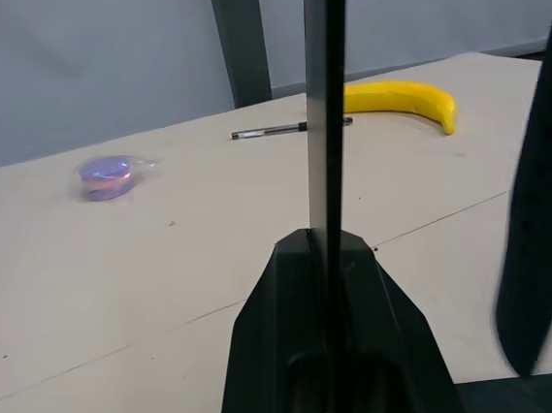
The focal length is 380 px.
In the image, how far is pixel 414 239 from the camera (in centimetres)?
27.4

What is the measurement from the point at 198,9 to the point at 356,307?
80.1 centimetres

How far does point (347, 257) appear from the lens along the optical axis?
0.074 m

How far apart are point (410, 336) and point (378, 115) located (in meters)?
0.486

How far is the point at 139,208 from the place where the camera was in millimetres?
373

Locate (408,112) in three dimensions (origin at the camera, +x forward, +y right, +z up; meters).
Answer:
(0.501, 0.177, 0.124)

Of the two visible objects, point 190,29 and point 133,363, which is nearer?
point 133,363

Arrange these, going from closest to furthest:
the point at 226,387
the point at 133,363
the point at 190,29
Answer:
the point at 226,387 → the point at 133,363 → the point at 190,29

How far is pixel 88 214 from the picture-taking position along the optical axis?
0.375 metres

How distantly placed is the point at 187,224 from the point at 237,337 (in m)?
0.279

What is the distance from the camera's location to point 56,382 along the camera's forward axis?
0.209 meters

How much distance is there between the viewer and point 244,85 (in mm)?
787

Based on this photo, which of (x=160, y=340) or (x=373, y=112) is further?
(x=373, y=112)

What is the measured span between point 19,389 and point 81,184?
0.900 ft

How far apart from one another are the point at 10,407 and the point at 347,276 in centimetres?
21.7

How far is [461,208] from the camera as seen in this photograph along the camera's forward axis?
30.0 cm

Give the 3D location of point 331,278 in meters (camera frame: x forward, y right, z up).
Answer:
(0.067, 0.010, -0.013)

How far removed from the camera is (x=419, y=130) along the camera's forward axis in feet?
1.479

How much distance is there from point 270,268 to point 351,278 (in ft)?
0.052

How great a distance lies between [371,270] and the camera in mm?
72

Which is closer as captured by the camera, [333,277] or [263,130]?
[333,277]

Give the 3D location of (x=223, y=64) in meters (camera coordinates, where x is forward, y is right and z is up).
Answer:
(0.790, -0.108, 0.293)

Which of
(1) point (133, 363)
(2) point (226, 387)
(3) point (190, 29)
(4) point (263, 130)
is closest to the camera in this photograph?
(2) point (226, 387)
